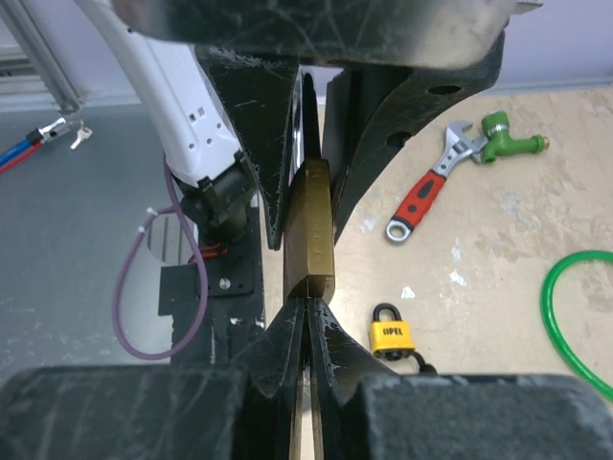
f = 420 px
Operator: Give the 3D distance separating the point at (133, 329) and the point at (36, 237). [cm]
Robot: Close to 20.0 cm.
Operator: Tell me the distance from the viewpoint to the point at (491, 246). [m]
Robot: I'd say 0.554 m.
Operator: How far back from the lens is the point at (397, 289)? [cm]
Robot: It's 52.4 cm away.
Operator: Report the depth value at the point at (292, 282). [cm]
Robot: Around 14.0 cm.
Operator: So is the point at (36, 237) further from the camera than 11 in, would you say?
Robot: Yep
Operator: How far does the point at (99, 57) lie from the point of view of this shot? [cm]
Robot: I'd estimate 64.1 cm.
